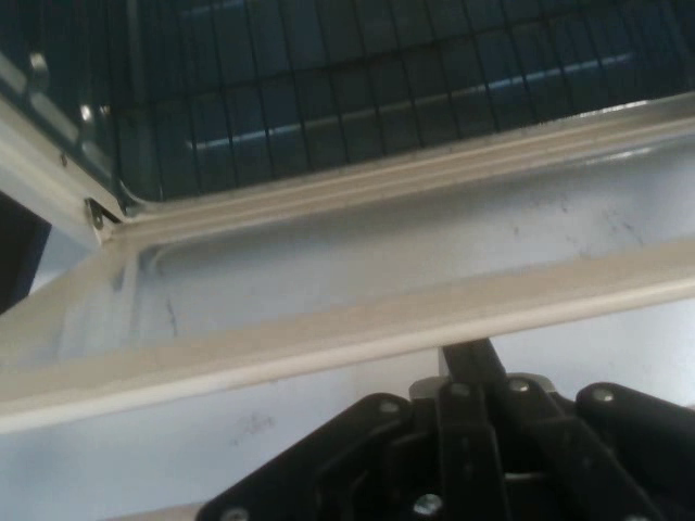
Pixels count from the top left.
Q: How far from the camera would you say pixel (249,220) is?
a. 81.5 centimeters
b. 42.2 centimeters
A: b
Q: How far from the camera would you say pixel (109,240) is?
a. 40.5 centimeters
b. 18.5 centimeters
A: a
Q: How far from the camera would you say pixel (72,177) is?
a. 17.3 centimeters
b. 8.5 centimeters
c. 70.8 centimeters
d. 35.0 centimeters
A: d
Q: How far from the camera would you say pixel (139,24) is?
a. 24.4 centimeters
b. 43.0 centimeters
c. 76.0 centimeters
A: b
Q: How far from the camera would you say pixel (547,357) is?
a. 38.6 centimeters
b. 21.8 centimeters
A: a
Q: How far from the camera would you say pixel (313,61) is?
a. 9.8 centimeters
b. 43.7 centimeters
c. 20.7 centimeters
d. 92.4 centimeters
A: b
